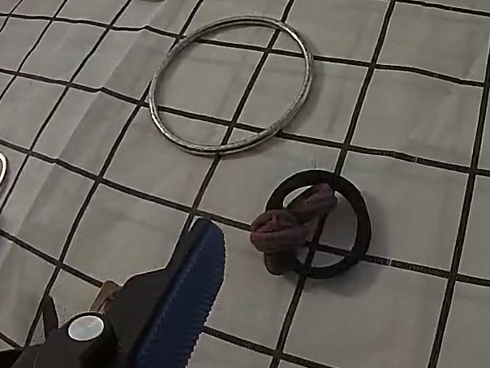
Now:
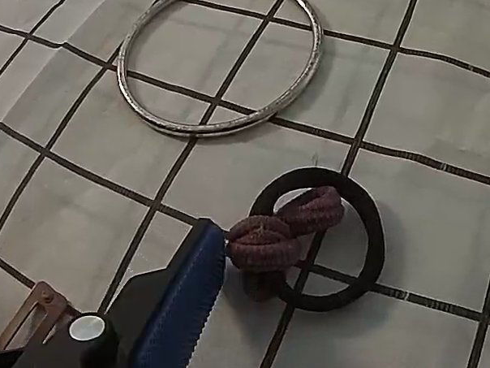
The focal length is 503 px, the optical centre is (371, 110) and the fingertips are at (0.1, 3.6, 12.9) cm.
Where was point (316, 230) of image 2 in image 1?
[318, 217]
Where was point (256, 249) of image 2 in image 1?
[272, 235]
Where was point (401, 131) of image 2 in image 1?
[379, 133]
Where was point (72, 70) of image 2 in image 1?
[111, 110]
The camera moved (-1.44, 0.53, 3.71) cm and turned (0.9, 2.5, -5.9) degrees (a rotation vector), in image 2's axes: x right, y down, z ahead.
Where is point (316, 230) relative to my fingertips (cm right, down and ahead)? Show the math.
Same point in image 1: (318, 217)
Lens distortion: small
Corrected for the turn = (318, 217) rotated by (-0.9, -2.5, 5.9) degrees = (284, 219)
Shift in x = 284 - 316 = -32 px
Pixels from centre = 284 - 371 = -87 px
Depth = (focal length * move right - pixels from centre * move ahead) / shift = (503 * (-1.44) - (-87) * 3.71) / (-32) = (-724.32 - (-322.77)) / (-32) = -401.55 / (-32) = 12.5 cm
Right of the camera = (x - centre x) * depth / focal length = (316 - 371) * 12.5 / 503 = -1.4 cm
Down from the camera = (y - centre y) * depth / focal length = (230 - 110) * 12.5 / 503 = 3.0 cm
Offset = (right, down, depth) - fingertips = (-1.4, 3.0, 12.5) - (0.1, 3.6, 12.9) = (-1.5, -0.6, -0.4) cm
Would the fingertips close on that exact spot? yes
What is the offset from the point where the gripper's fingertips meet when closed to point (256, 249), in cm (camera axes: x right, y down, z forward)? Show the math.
Same point in image 1: (272, 235)
Lens distortion: small
Corrected for the turn = (272, 235) rotated by (-0.9, -2.5, 5.9) degrees = (236, 233)
Shift in x = 236 - 256 = -20 px
Pixels from centre = 236 - 371 = -135 px
Depth = (focal length * move right - pixels from centre * move ahead) / shift = (503 * (-1.44) - (-135) * 3.71) / (-20) = (-724.32 - (-500.85)) / (-20) = -223.47 / (-20) = 11.2 cm
Right of the camera ~ -2.7 cm
Down from the camera ~ 3.2 cm
Offset = (right, down, depth) - fingertips = (-2.7, 3.2, 11.2) - (0.1, 3.6, 12.9) = (-2.8, -0.4, -1.7) cm
Would the fingertips close on that exact spot? maybe
